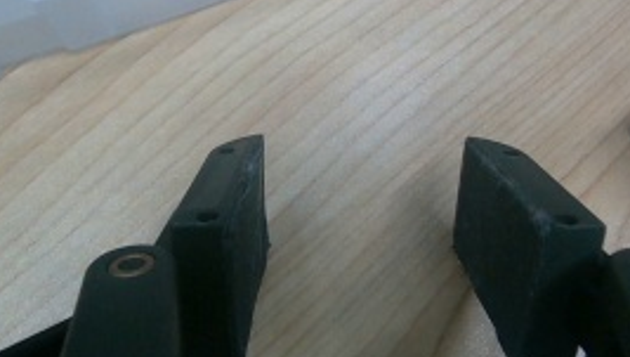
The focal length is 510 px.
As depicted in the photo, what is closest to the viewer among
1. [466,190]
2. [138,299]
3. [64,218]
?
[138,299]

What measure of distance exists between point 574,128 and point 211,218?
3.66 inches

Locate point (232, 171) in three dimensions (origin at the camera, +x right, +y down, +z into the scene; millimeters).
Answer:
(-14, -1, 84)

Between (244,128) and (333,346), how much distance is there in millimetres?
54

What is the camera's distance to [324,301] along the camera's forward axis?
106mm

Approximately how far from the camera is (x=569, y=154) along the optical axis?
119 mm

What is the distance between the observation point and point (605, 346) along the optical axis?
67 mm

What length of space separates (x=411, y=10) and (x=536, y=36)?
0.034 m

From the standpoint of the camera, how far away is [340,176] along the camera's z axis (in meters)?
0.118

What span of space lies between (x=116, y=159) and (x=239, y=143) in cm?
4.2

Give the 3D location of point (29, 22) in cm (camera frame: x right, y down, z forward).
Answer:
(-7.2, -3.9, 12.7)

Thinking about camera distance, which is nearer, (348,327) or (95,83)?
(348,327)

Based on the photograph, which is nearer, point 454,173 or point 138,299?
point 138,299

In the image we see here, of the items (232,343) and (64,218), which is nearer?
(232,343)

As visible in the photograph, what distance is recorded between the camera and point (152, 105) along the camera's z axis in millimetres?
128

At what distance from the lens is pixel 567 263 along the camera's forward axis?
0.069m

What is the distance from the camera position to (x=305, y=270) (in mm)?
109

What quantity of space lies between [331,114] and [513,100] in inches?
1.77

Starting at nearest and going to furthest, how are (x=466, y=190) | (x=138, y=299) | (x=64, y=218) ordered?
1. (x=138, y=299)
2. (x=466, y=190)
3. (x=64, y=218)

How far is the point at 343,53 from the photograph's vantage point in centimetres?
13.3

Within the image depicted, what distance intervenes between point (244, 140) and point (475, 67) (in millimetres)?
67

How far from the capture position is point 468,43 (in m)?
0.133

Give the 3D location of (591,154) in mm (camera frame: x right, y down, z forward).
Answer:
(64, -6, 119)
